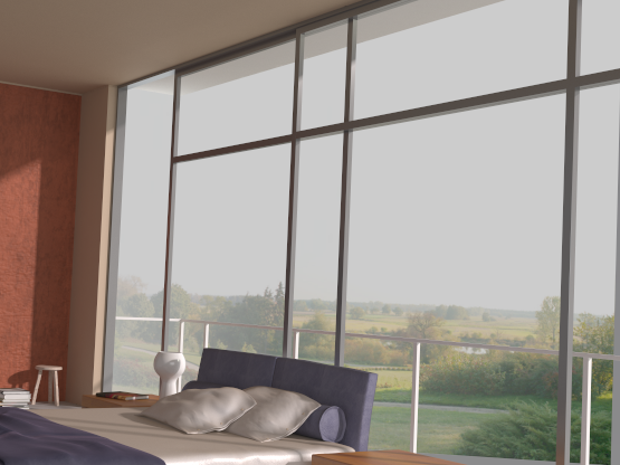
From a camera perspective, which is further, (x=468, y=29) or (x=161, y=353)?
(x=468, y=29)

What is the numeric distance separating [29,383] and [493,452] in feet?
59.6

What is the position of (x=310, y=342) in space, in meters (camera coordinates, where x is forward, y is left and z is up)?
(25.41, 0.01, -2.81)

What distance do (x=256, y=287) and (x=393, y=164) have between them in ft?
15.5

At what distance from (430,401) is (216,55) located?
18.9 m

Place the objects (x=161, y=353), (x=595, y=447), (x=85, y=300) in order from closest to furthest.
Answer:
1. (x=161, y=353)
2. (x=85, y=300)
3. (x=595, y=447)

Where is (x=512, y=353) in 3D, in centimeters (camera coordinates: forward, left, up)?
(2522, -499, -302)

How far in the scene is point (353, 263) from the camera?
25511 mm

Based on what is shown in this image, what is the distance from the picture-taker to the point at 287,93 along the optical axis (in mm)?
25883

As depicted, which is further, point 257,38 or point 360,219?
point 360,219

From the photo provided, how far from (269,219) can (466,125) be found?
5.51 metres

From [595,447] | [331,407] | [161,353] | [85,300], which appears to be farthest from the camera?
[595,447]

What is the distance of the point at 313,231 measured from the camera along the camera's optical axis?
25609 mm

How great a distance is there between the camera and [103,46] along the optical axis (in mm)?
7421

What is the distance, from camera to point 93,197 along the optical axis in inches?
349

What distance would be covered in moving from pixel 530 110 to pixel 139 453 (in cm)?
2253

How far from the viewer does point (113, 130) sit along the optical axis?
28.8 ft

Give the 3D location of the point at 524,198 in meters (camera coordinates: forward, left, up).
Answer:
(25.50, -5.33, 0.85)

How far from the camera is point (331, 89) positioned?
2584 cm

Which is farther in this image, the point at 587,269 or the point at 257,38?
the point at 587,269

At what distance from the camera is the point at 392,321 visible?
25.4m

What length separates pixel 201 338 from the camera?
83.7 ft

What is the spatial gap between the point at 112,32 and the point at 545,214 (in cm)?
1981
